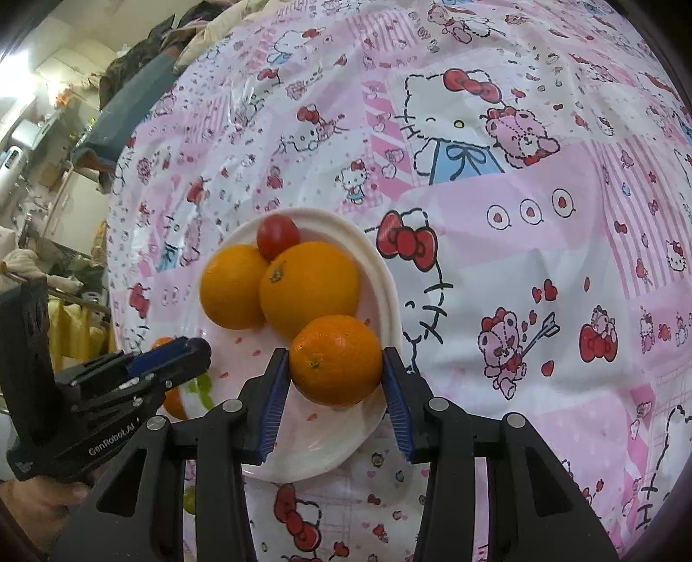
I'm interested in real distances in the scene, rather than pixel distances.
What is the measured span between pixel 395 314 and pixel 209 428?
101mm

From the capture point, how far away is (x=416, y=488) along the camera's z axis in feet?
0.383

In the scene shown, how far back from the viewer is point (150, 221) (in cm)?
32.2

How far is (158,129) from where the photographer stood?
0.344 meters

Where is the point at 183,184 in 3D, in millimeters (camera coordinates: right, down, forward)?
(-219, -149, 319)

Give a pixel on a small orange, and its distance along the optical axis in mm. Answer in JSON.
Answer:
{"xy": [336, 360], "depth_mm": 103}

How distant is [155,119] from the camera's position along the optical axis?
0.339 metres

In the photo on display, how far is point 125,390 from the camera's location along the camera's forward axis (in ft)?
0.365

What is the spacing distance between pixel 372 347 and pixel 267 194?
0.177 meters

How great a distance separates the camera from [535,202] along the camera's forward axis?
117 mm

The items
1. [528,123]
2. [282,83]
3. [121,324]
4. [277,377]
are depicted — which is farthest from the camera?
[121,324]

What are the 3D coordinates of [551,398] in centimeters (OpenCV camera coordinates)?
(11.9, 6.1, 10.2)

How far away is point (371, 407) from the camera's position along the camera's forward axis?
0.421 ft

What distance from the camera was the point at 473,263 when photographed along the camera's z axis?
131 mm

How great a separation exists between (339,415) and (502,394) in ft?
0.318

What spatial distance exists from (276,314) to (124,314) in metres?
0.285

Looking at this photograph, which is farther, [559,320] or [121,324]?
[121,324]

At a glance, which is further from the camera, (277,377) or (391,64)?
(391,64)
